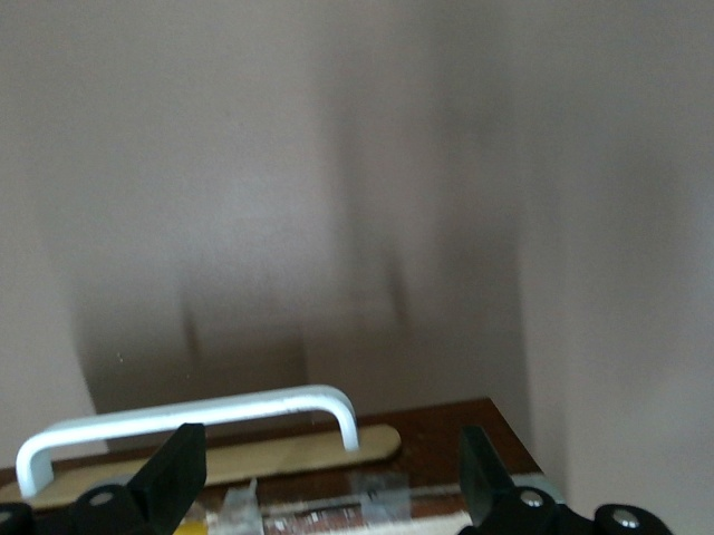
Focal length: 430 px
the white handle height off gripper centerline, wrist view ... 38 millimeters down.
the white handle left-right offset from the gripper axis ... 151 millimeters to the left.
end effector approach offset of the white handle ... 44 millimeters.
